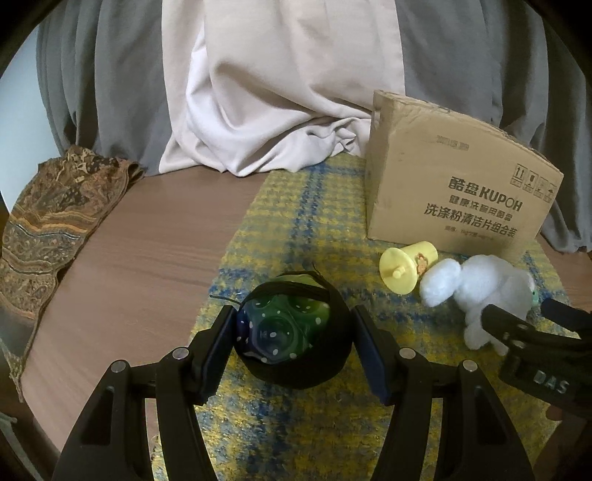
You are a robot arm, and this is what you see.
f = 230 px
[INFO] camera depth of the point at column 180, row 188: 36.4 centimeters
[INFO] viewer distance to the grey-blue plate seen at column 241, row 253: no grey-blue plate visible
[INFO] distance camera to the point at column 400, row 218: 21.0 centimeters
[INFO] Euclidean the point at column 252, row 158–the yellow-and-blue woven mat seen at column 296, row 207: 13.6 centimeters
